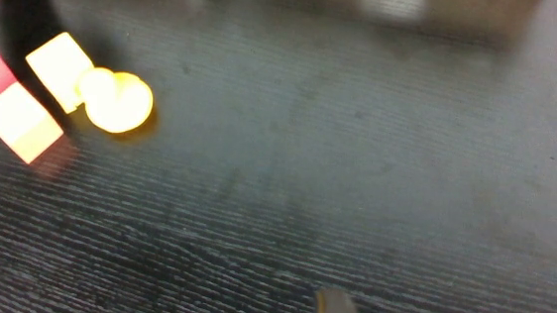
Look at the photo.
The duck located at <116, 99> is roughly 5.1 cm across.
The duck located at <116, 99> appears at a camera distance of 43.8 cm.
